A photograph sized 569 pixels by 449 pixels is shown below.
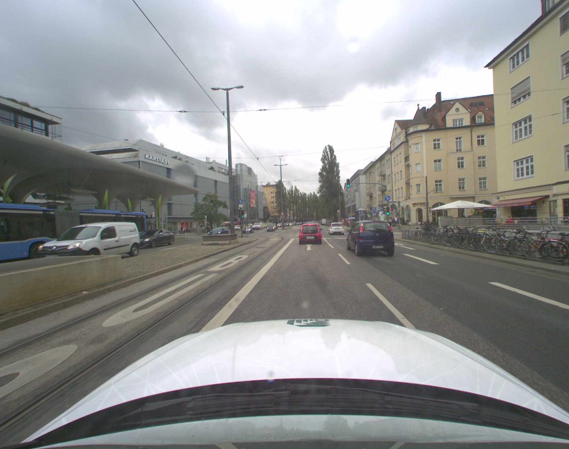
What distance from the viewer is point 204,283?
6800mm

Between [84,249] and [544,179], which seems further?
[544,179]

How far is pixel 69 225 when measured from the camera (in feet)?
56.1

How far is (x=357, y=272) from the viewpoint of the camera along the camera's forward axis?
25.2ft

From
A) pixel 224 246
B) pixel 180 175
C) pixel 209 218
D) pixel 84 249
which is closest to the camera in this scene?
pixel 84 249

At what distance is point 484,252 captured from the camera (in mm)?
10968

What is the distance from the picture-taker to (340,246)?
1553 centimetres

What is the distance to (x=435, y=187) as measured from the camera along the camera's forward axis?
4517cm

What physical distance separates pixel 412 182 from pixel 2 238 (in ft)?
169

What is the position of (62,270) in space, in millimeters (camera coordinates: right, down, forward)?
(-4563, 945, 5789)

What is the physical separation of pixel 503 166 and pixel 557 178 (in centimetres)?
617

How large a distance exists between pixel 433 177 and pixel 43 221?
51356mm

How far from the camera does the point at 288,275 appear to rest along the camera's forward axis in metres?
7.53

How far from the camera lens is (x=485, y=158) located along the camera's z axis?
43.0 m

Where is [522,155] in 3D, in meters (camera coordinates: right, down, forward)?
(22.61, -6.41, 22.73)

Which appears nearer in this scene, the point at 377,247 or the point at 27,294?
the point at 27,294

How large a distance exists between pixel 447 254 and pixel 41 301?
1352cm

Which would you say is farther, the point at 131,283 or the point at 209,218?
the point at 209,218

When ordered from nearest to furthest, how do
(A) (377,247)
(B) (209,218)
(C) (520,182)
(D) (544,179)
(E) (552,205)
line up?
(A) (377,247) < (E) (552,205) < (D) (544,179) < (C) (520,182) < (B) (209,218)

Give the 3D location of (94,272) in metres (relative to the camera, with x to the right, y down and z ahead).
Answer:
(-4.48, 1.11, 6.56)

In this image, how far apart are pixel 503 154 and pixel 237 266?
30.4m

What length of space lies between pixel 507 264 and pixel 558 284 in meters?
3.06

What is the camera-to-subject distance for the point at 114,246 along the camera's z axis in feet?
41.3
